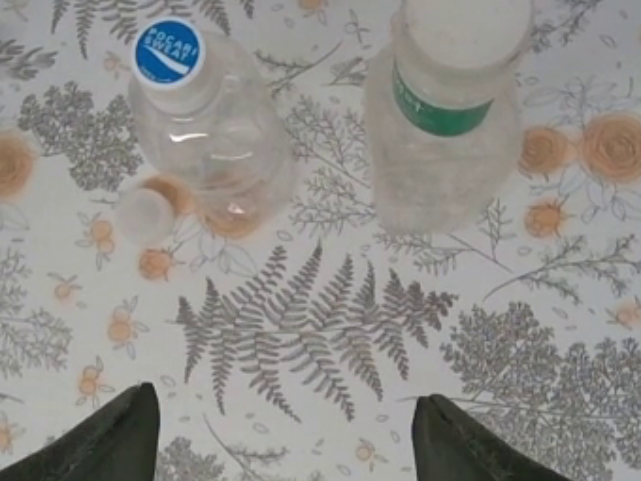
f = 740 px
### Question for the scene: gripper goes 6.3 centimeters ahead in its facing direction — is the bottle at <442, 102> still beyond it? (yes/no)
yes

### Check: the pale round cap at <144, 212> lies to the left of the end effector? (yes/no)
yes

### How far do I shift left or right to line up with the bottle at <442, 102>?
Just about 5.0 centimeters to the right.

### Would a 10 centimeters advance of the TCP along its approach vector fall short of the pale round cap at <144, 212>? (yes/no)
yes

